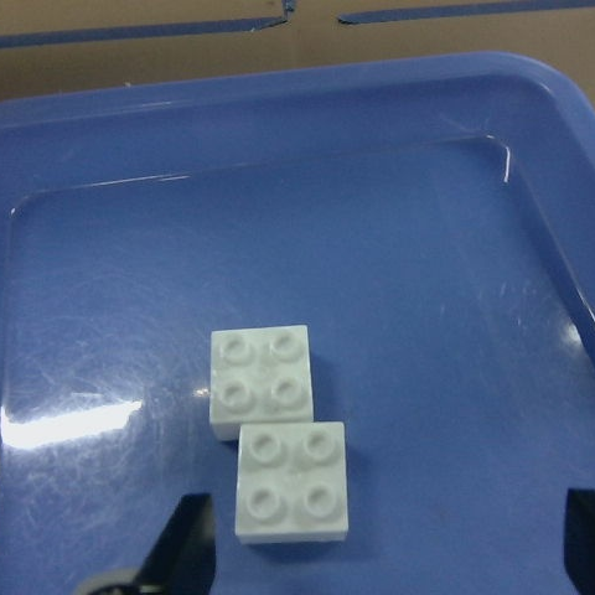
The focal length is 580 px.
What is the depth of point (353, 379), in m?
0.207
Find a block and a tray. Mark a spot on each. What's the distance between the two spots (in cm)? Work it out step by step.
Block: at (293, 464), depth ≈ 17.2 cm
Tray: at (521, 343), depth ≈ 21.7 cm
Gap in the image plane ≈ 8.8 cm
Depth gap = 21.7 - 17.2 = 4.5 cm
Total distance = √(gap in the image plane² + depth gap²) = √(8.8² + 4.5²) = 9.9 cm
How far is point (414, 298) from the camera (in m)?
0.225
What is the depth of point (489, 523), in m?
0.184
